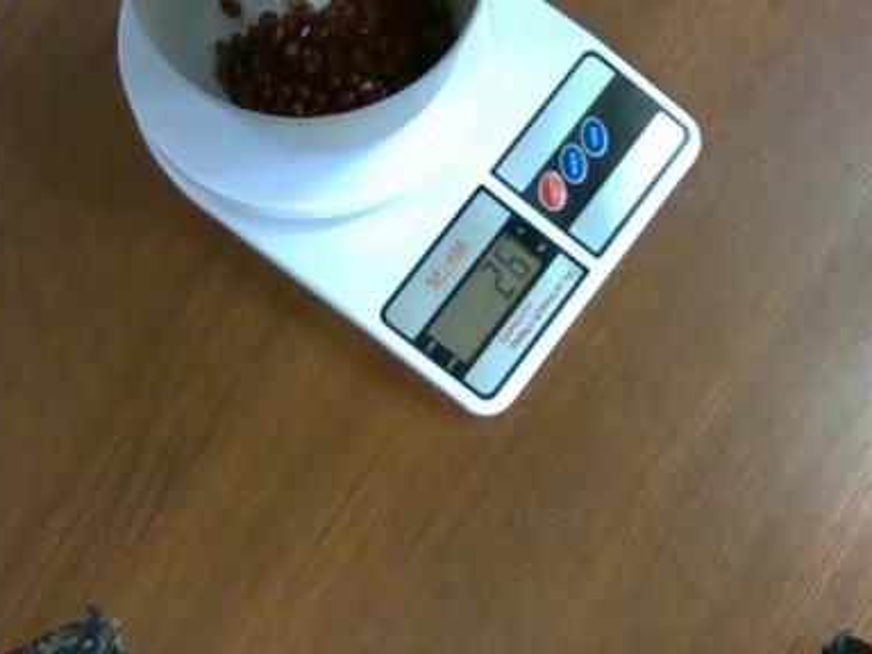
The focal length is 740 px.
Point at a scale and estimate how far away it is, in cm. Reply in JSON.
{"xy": [455, 225], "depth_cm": 29.2}
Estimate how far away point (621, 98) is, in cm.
30.2
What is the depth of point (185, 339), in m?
0.307
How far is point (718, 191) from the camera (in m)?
0.318
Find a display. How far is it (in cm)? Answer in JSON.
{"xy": [500, 280], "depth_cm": 29.4}
